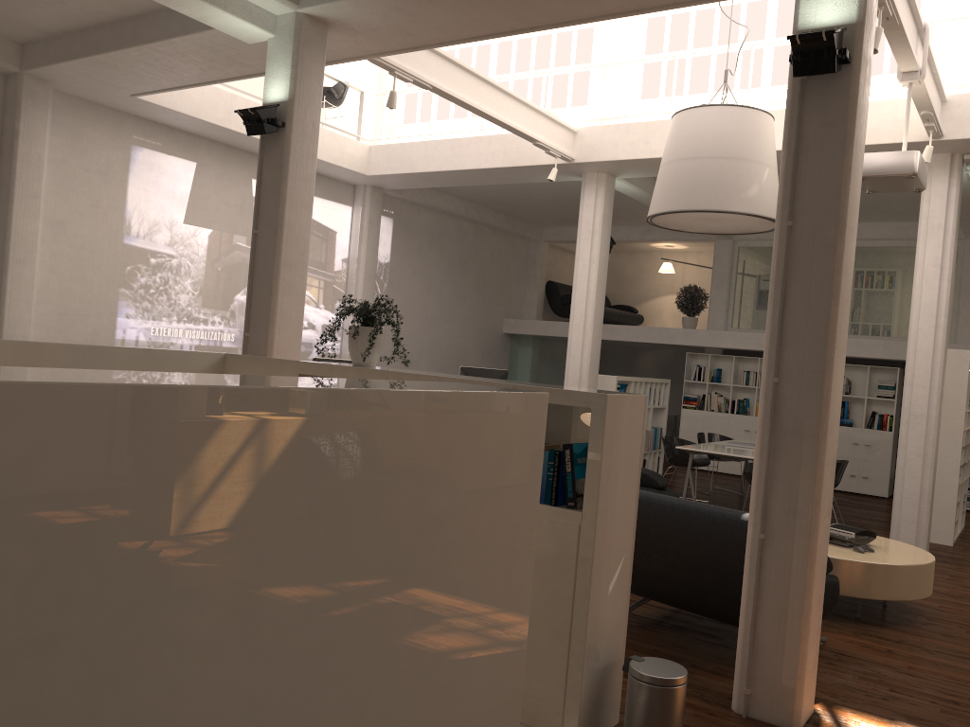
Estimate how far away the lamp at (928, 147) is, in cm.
933.7
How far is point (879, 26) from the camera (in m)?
6.325
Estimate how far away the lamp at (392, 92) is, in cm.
902.6
